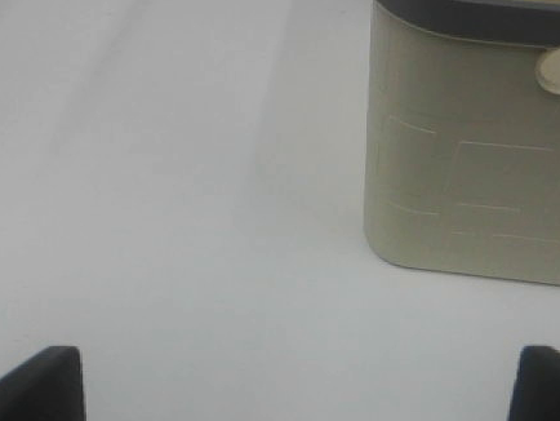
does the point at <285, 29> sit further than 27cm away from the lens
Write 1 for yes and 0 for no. 1
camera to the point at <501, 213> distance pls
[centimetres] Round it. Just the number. 37
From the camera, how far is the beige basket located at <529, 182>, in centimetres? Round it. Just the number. 34
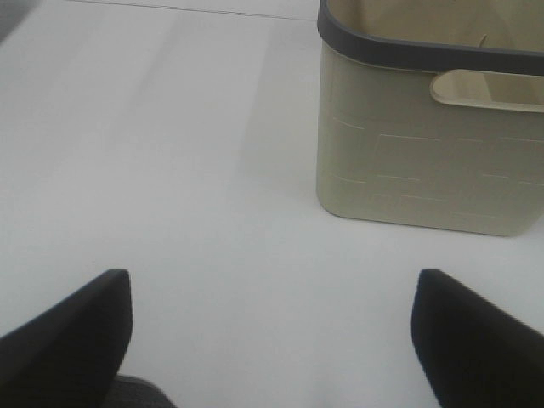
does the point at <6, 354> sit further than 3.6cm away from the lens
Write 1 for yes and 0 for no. 1
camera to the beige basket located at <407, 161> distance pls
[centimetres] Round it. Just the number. 35
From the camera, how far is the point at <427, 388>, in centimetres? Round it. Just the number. 33
